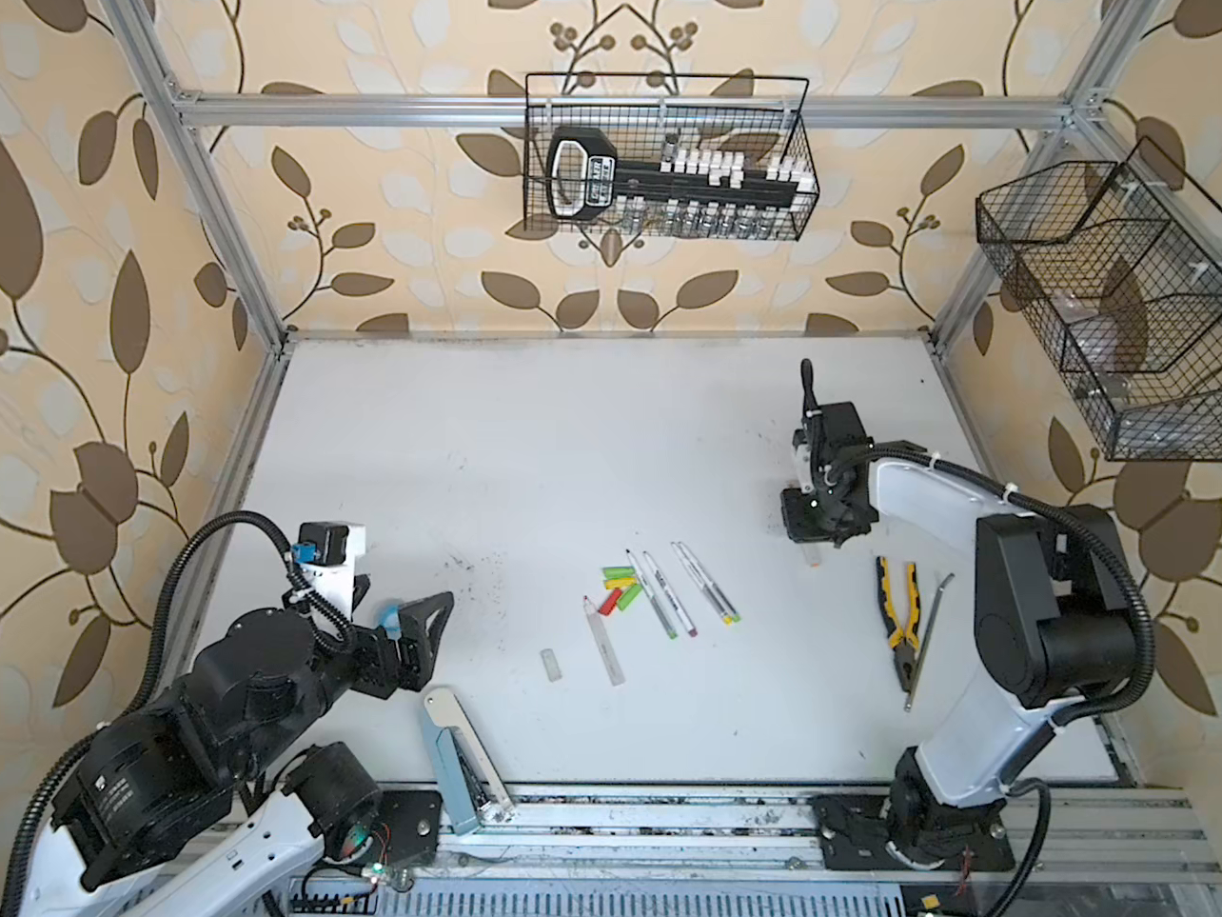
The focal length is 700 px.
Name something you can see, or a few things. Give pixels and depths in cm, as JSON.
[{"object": "yellow black pliers", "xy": [907, 640], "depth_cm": 86.7}, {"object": "blue white stapler", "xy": [475, 795], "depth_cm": 75.5}]
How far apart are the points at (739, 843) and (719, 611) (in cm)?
25.7
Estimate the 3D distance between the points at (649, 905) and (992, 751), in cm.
37.3
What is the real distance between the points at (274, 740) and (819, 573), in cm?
70.4
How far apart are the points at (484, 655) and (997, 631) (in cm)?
58.2
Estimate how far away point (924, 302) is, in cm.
121.9
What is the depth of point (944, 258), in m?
1.134
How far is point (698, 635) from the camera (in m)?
0.893
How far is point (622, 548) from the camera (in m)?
0.971
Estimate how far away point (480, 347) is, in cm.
123.8
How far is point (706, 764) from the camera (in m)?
0.802
